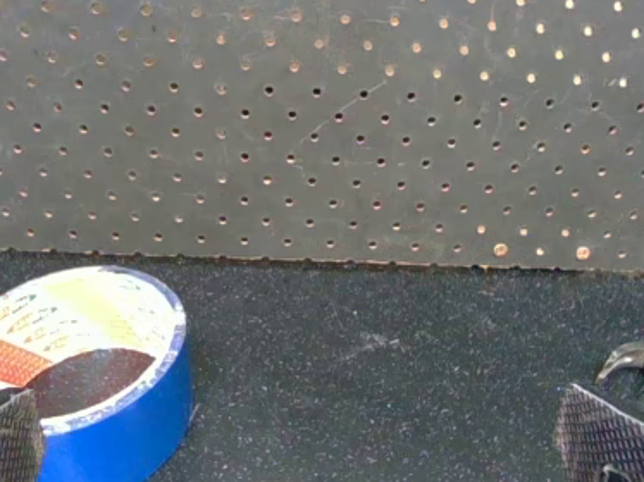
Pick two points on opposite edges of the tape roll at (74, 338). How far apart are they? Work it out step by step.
Physical size ≈ 9.5 cm
Opposite edges: (12, 289), (156, 467)
Size in the image = √((156 − 12)² + (467 − 289)²) = 229 px
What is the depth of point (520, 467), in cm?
23.8
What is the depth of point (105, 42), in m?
0.294
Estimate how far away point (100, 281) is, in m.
0.242
